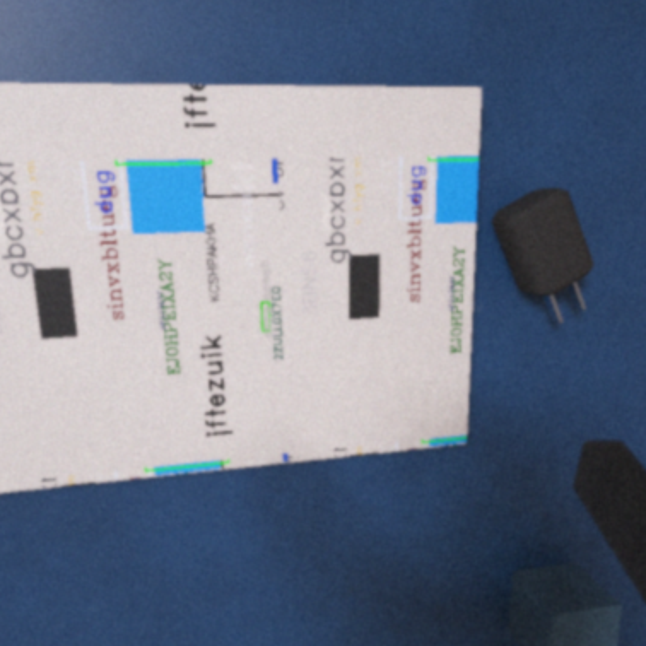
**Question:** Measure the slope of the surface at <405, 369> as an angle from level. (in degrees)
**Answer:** 0

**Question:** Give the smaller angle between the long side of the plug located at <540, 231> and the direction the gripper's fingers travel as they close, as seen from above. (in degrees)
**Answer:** 62

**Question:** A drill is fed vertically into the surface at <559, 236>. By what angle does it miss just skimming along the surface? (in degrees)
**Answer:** 90

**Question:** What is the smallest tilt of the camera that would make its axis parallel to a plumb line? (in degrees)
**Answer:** 17

